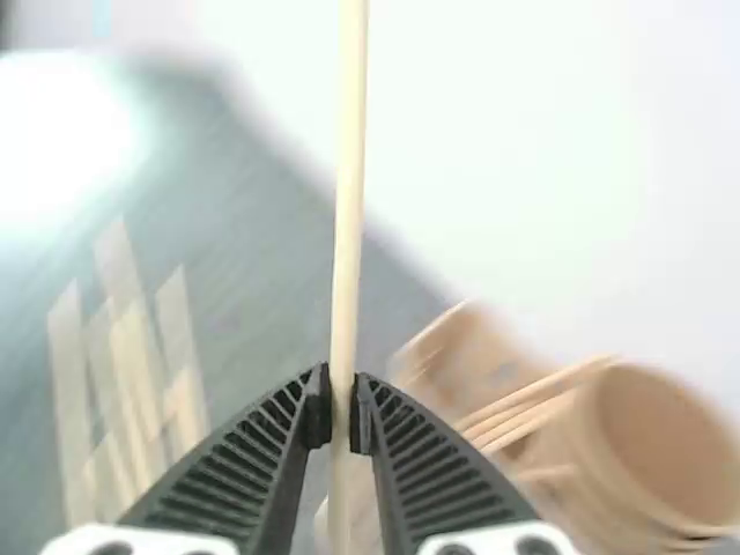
How far off is the spot at pixel [611, 29] from whoever took this picture? Round it. Say it as you would aloud. fourteen inches
In this picture, how far from the camera is the spot at pixel [215, 95]? Round it. Say it as you would aloud. twenty-five inches
Check: the spot at pixel [310, 127] nearer than 40 inches to camera? Return a boolean. true
The spot at pixel [310, 127] from the spot at pixel [215, 95], distance? Round it. Say it as you would aloud. six inches
depth from camera for the spot at pixel [29, 24]
Round it. Say it as you would aloud. thirty inches
What depth would a depth sensor at the camera report for the spot at pixel [657, 241]? Round it. Say it as you would aloud. fifteen inches
depth from camera for the spot at pixel [710, 276]
Round it. Say it as you would aloud. fifteen inches
The spot at pixel [377, 190] is less than 9 inches from camera, true? Return a boolean. false
